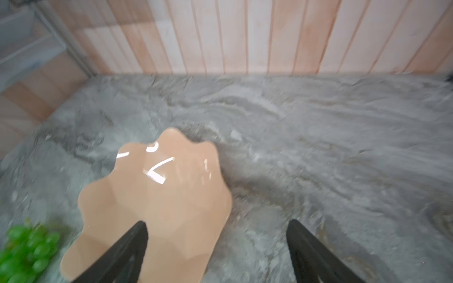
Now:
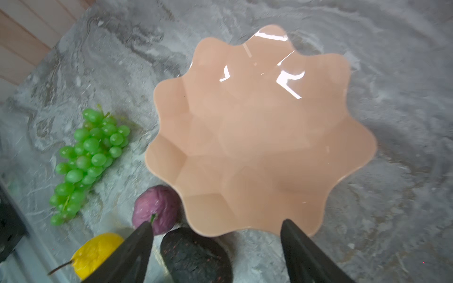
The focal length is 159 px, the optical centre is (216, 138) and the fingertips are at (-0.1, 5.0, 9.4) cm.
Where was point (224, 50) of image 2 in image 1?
[141, 149]
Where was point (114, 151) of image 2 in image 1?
[38, 264]
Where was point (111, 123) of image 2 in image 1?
[39, 235]
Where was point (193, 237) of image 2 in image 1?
out of view
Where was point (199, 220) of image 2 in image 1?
out of view
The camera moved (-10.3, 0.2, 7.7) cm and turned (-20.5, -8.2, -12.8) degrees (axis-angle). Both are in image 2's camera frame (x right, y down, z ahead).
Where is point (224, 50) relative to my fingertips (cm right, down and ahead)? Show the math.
Same point in image 1: (141, 149)
Lens distortion: small
Without the rotation = (141, 149) rotated by (20.5, 8.2, 12.8) degrees = (170, 77)
Parallax in x = 170 − 224 = -54 px
Pixels from centre = 170 − 216 = -46 px
Depth = (focal length × move right − pixels from centre × move ahead) ÷ parallax = (159 × (-10.3) − (-46) × 7.7) ÷ (-54) = (-1637.7 − (-354.2)) ÷ (-54) = -1283.5 ÷ (-54) = 23.8 cm
Right of the camera ≈ 1.2 cm
Down from the camera ≈ -12.4 cm
Offset = (right, down, depth) − fingertips = (1.2, -12.4, 23.8) − (-0.1, 5.0, 9.4) = (1.3, -17.4, 14.4) cm
Between the fingers? no
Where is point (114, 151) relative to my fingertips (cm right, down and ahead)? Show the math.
Same point in image 1: (38, 264)
Lens distortion: small
Without the rotation = (38, 264) rotated by (20.5, 8.2, 12.8) degrees = (89, 153)
Parallax in x = 89 − 114 = -25 px
Pixels from centre = 89 − 216 = -127 px
Depth = (focal length × move right − pixels from centre × move ahead) ÷ parallax = (159 × (-10.3) − (-127) × 7.7) ÷ (-25) = (-1637.7 − (-977.9)) ÷ (-25) = -659.8 ÷ (-25) = 26.4 cm
Right of the camera ≈ -16.8 cm
Down from the camera ≈ 2.0 cm
Offset = (right, down, depth) − fingertips = (-16.8, 2.0, 26.4) − (-0.1, 5.0, 9.4) = (-16.7, -3.0, 17.0) cm
Between the fingers? no
